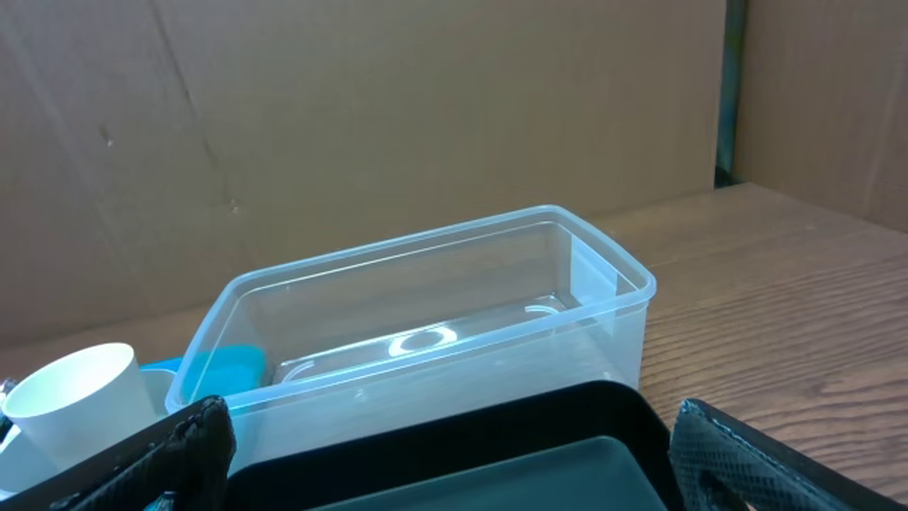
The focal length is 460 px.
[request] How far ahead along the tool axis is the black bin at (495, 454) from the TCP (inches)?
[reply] 5.9 inches.
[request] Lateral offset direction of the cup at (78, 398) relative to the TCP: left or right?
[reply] Left.
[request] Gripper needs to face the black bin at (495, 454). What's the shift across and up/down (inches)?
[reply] 1.2 inches right, 6.9 inches down.
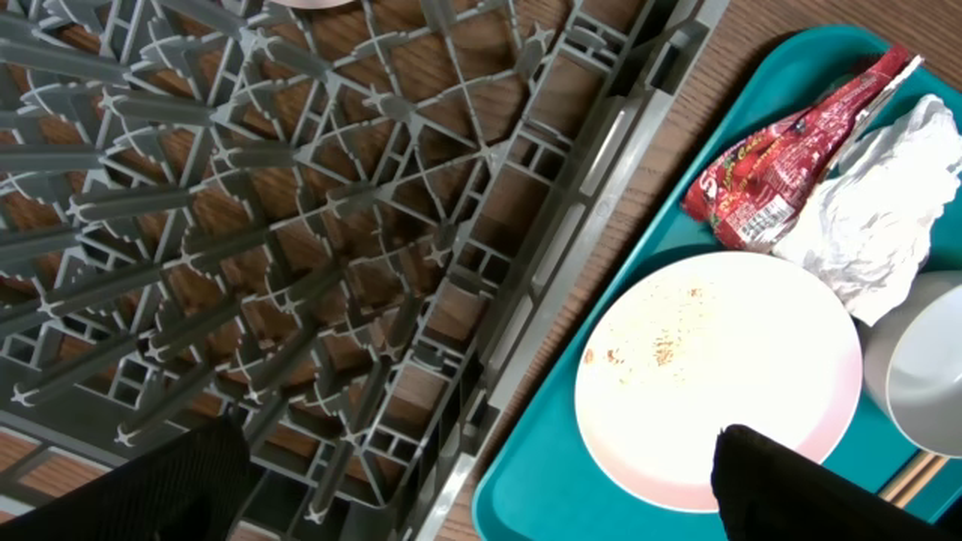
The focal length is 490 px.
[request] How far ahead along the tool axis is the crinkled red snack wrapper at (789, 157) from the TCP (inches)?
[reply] 8.6 inches.
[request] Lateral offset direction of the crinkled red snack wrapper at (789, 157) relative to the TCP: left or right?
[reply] Right.
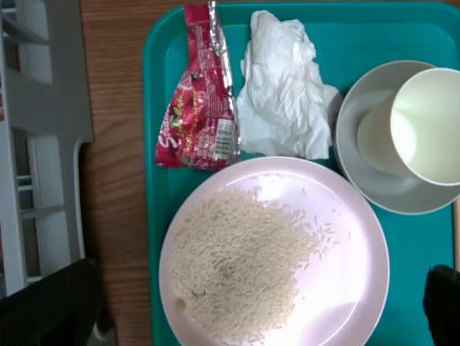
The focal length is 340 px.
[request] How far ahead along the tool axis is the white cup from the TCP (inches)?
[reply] 6.8 inches.
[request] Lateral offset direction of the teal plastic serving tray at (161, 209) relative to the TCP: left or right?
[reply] Left.
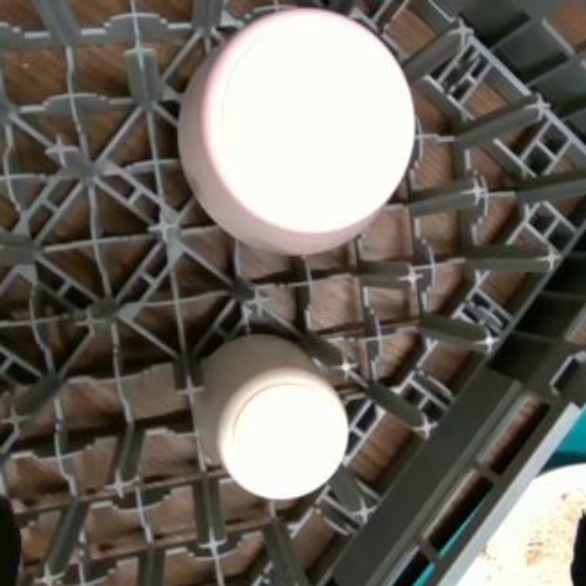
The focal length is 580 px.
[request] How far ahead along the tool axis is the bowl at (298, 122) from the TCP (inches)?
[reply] 7.7 inches.
